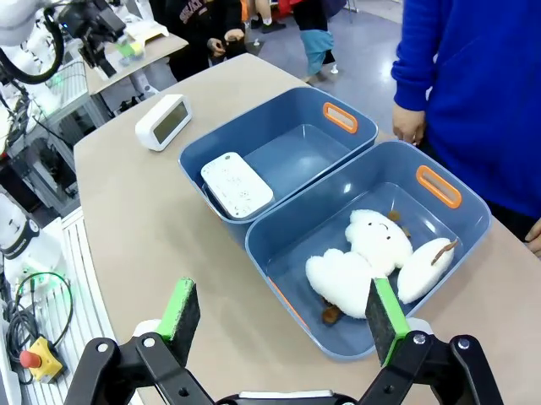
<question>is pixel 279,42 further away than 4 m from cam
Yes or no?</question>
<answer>no</answer>
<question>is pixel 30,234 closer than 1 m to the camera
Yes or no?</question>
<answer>yes</answer>
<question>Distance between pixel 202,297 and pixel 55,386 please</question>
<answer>0.478 m</answer>
